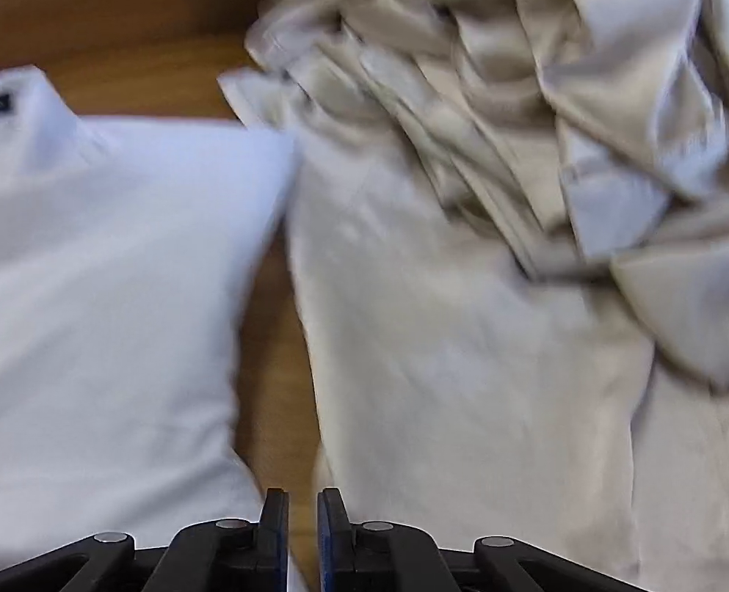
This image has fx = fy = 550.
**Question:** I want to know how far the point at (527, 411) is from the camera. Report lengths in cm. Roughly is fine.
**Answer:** roughly 22 cm

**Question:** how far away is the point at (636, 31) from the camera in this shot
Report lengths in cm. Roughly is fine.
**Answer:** roughly 22 cm

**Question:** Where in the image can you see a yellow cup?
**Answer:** no yellow cup in this image

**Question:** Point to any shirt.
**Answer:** (16, 312)

